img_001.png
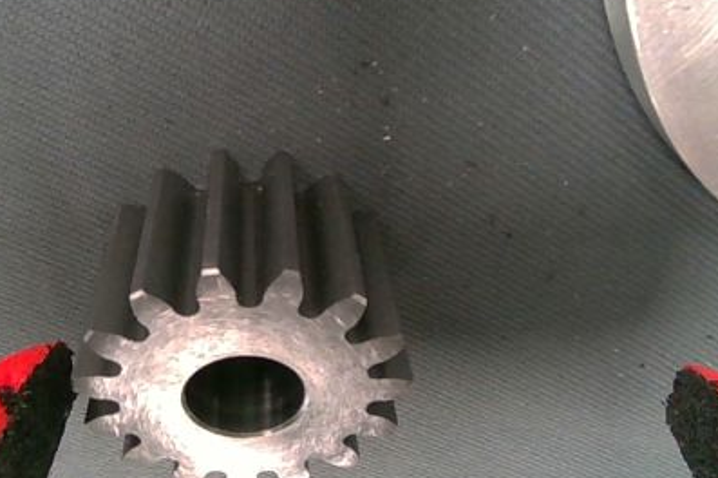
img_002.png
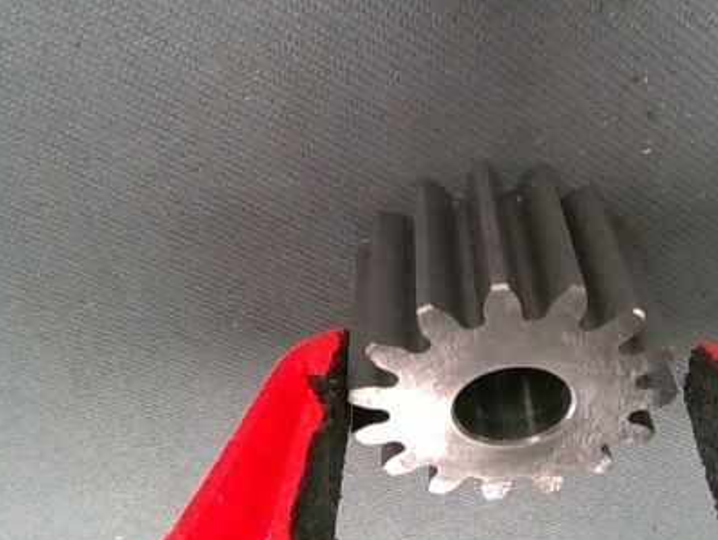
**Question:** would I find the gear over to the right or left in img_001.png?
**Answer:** Left.

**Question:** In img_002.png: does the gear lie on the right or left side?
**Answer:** Right.

